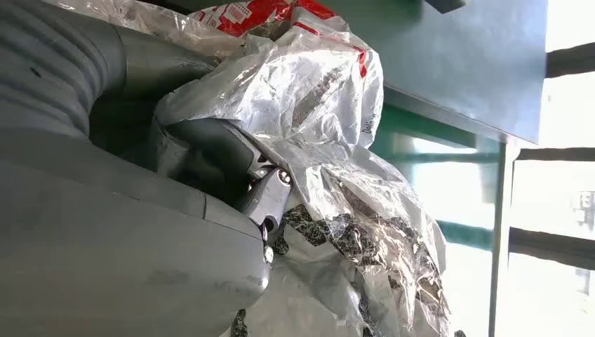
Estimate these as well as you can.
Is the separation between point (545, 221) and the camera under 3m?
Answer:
yes
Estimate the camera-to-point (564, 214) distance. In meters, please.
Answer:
In this image, the depth of point (564, 214) is roughly 1.65m.
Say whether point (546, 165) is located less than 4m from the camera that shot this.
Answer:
yes
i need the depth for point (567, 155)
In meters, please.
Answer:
Point (567, 155) is at a depth of 1.69m.
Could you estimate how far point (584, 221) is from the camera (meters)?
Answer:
Seen from the camera, point (584, 221) lies at a depth of 1.59m.
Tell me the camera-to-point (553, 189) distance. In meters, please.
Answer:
The camera is separated from point (553, 189) by 1.70m.
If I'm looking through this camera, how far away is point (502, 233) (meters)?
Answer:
From the lens, point (502, 233) is about 0.44m away.
